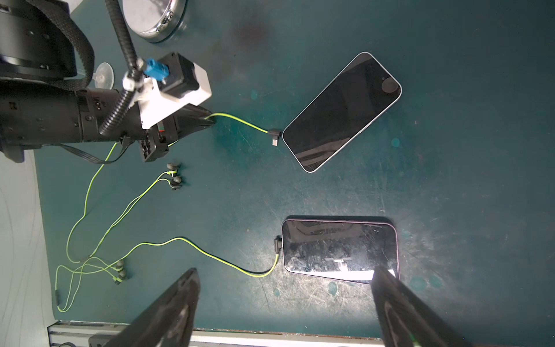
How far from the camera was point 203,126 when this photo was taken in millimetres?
314

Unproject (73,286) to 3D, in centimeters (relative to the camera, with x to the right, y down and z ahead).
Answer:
(-55.9, 28.9, 51.9)

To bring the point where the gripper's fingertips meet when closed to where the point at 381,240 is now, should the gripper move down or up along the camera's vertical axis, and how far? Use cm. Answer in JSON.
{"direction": "down", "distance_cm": 2.9}

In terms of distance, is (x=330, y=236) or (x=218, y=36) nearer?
(x=330, y=236)

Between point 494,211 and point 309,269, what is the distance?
0.214 metres

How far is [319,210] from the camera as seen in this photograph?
0.880 ft

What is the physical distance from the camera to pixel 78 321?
507 millimetres

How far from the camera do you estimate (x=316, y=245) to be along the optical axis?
0.872 feet

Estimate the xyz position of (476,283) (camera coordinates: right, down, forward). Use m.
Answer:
(0.205, 0.112, 0.205)

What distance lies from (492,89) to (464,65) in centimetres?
3.6

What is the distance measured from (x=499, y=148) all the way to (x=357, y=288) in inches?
8.33

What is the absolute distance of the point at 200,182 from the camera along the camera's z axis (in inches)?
13.77

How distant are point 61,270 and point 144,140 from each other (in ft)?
1.961

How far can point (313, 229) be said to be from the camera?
0.267 meters

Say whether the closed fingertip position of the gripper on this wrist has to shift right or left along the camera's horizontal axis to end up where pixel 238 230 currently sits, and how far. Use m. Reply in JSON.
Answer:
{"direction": "left", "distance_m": 0.072}

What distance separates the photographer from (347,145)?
25.4 cm

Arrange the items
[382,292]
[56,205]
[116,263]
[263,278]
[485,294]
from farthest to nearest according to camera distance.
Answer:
[56,205] > [116,263] > [263,278] > [485,294] > [382,292]

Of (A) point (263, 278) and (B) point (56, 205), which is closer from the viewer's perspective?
(A) point (263, 278)

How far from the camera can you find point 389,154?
236 mm

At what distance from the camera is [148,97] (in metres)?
0.217

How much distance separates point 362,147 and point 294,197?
4.32 inches

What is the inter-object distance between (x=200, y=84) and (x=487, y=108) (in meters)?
0.306

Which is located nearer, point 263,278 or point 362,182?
point 362,182

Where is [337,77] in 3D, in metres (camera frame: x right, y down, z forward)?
(0.073, -0.115, 0.258)

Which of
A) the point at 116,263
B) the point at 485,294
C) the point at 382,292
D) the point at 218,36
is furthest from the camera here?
the point at 116,263

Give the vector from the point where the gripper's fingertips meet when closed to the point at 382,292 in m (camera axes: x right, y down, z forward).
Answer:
(0.046, 0.003, -0.004)

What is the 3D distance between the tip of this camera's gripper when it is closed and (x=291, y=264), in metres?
0.202
